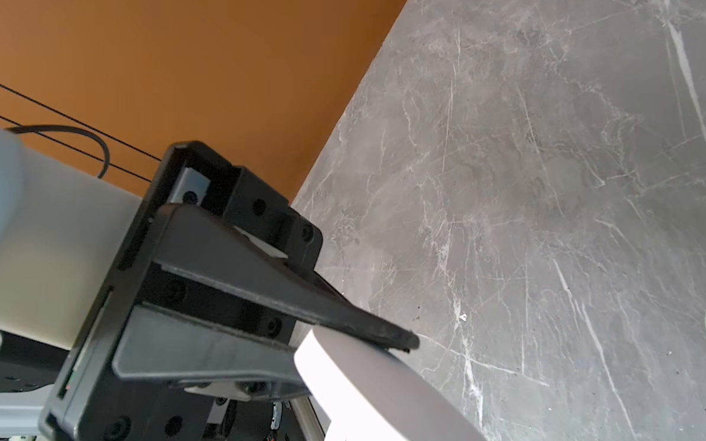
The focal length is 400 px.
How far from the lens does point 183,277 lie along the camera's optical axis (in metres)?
0.13

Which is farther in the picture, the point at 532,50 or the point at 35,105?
the point at 35,105

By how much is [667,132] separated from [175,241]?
0.33 meters

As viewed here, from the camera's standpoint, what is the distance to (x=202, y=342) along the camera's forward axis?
0.11m

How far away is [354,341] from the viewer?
10.3 centimetres

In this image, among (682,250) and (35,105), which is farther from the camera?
(35,105)

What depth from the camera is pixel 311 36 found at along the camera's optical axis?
2.135 feet

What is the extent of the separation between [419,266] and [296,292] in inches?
12.36

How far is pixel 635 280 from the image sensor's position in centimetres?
25.6

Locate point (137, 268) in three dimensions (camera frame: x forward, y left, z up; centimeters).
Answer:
(12.9, 6.6, -1.5)

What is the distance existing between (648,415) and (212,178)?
0.901 ft

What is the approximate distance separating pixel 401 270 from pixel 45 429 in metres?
0.34

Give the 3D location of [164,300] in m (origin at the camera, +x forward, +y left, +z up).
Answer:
(0.130, 0.059, -0.024)

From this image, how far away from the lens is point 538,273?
30.9 centimetres

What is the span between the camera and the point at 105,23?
549 millimetres

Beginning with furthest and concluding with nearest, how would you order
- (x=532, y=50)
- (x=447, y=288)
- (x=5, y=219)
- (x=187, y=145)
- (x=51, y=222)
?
1. (x=532, y=50)
2. (x=447, y=288)
3. (x=187, y=145)
4. (x=51, y=222)
5. (x=5, y=219)

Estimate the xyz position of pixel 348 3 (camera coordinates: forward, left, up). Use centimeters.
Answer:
(65.3, 0.4, 31.9)

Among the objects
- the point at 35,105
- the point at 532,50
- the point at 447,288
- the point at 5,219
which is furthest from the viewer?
the point at 35,105

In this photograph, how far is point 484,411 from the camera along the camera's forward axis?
0.988 feet

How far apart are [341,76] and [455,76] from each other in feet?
0.87

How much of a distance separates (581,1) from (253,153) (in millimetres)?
496

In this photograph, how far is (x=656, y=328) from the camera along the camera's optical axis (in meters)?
0.24

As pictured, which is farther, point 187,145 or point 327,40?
point 327,40
